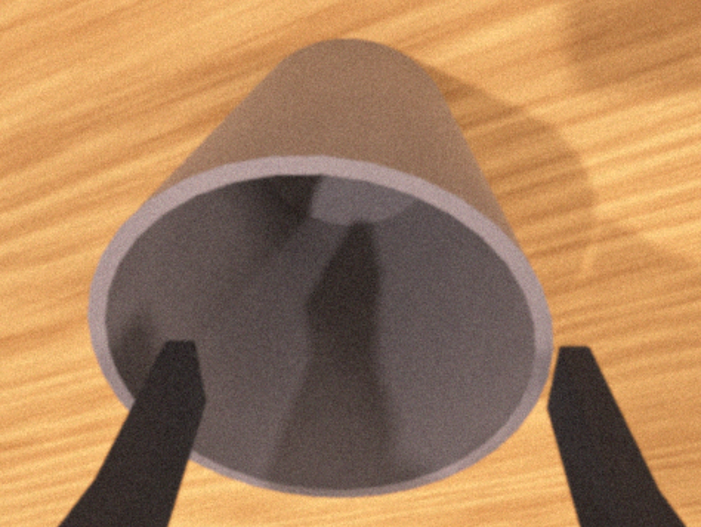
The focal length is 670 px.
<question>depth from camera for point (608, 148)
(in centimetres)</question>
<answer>19.0 cm</answer>
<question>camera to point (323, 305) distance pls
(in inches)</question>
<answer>7.2 in</answer>
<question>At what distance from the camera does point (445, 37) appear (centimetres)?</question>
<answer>17.5 cm</answer>
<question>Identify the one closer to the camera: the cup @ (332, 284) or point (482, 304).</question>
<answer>point (482, 304)</answer>
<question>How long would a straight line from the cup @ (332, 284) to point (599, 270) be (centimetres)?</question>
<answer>8.9 cm</answer>
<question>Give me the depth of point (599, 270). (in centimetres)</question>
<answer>21.5 cm</answer>
